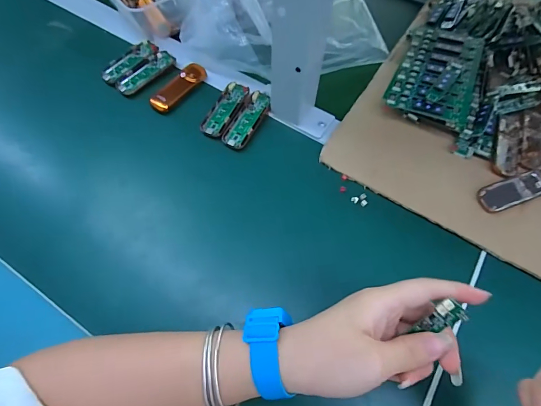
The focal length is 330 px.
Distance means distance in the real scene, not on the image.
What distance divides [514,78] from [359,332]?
41.6 centimetres

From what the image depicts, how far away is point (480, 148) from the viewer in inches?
14.30

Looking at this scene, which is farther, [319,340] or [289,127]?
[289,127]

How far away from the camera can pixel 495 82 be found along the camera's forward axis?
424 millimetres

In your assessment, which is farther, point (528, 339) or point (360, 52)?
point (360, 52)

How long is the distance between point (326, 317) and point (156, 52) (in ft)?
1.290

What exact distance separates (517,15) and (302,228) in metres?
0.427

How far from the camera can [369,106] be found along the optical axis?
40.0 cm

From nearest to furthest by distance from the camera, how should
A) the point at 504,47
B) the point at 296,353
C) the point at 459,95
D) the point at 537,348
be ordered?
the point at 296,353 < the point at 537,348 < the point at 459,95 < the point at 504,47

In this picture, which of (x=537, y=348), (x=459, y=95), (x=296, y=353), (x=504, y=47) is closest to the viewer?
(x=296, y=353)

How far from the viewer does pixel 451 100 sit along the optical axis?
0.370 metres

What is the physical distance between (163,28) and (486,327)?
51.9 centimetres

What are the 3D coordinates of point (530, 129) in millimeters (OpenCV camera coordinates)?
(305, -86, 382)

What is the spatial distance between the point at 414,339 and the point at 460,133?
0.873ft

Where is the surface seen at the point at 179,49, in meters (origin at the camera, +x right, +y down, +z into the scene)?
(-0.121, -0.204, 0.433)

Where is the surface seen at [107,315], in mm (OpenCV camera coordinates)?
(-579, 401, 1157)

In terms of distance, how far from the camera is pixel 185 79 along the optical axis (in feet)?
1.342

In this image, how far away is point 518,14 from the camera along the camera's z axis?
0.456 meters

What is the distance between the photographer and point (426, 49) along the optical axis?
0.417 m

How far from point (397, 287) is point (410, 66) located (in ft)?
1.002

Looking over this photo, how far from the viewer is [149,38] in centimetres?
45.4

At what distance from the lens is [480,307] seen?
312 mm

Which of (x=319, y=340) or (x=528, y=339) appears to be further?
(x=528, y=339)
